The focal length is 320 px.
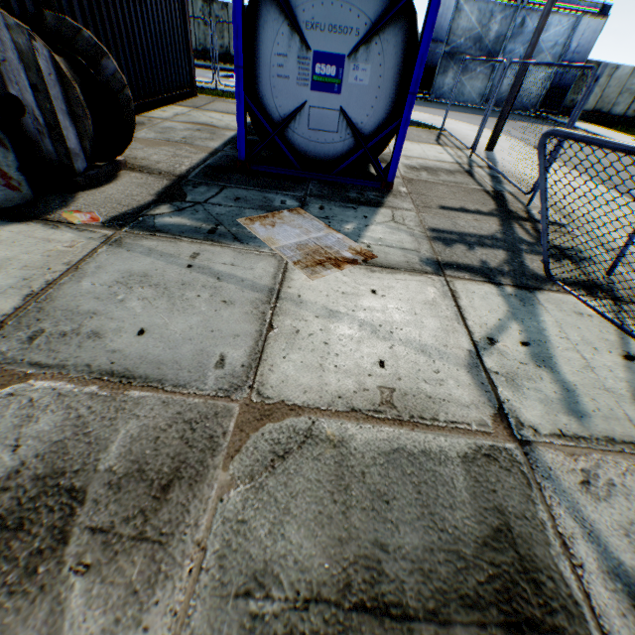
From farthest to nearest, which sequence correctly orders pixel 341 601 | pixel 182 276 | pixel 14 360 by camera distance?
pixel 182 276
pixel 14 360
pixel 341 601

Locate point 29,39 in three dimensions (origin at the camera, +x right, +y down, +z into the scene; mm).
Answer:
(-3117, -3010, 3434)

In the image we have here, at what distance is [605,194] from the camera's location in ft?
25.3

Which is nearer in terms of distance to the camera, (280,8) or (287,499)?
(287,499)

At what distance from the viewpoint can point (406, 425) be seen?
219cm

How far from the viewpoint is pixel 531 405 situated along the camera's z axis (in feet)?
8.05

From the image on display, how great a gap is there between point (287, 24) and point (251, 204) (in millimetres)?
2740

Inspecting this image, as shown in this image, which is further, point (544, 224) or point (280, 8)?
point (280, 8)

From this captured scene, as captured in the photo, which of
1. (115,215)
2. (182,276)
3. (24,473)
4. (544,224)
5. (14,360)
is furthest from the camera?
(115,215)

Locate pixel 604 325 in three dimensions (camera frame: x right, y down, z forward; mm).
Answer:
(3078, 90, 3402)

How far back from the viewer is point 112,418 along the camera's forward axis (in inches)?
77.9

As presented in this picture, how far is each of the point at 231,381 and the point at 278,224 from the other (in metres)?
2.67

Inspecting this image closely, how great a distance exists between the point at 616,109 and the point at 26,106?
35581 mm

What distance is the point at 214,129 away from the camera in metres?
8.04

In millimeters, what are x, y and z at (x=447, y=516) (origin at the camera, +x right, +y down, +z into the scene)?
(730, 1114, 1777)

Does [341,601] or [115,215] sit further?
[115,215]

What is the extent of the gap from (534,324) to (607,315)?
0.98m

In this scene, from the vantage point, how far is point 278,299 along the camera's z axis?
308 centimetres

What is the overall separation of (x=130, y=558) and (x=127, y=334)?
1559mm

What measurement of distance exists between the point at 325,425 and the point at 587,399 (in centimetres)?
218

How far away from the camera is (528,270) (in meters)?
4.18

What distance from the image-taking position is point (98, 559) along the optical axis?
1.46 meters

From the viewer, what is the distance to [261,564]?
152cm
